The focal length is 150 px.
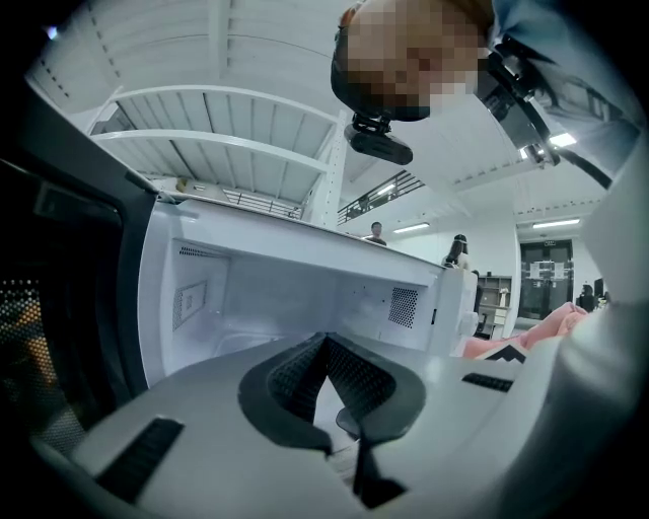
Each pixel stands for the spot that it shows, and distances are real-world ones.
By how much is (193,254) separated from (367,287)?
0.28 metres

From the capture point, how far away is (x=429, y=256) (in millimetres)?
3472

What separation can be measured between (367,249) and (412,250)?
14.783 feet

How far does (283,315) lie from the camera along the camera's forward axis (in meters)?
0.36

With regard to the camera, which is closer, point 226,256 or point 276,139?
point 226,256

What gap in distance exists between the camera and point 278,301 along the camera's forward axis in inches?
13.91

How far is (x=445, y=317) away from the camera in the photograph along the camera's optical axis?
0.18 metres

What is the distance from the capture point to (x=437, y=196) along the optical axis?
8.567ft

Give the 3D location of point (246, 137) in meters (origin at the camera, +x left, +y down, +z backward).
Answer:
(0.631, -1.009, -0.975)

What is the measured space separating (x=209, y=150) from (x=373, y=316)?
3.618 ft

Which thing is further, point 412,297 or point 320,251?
point 412,297

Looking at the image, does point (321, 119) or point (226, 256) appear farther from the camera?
point (321, 119)

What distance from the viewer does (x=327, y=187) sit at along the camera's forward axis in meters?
0.73

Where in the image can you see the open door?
[61, 304]

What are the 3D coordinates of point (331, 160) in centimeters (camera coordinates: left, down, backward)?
(-3.8, -54.5, -74.9)

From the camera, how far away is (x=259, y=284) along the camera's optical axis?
0.34 meters

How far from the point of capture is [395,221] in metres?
4.18

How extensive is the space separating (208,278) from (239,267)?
0.08 metres
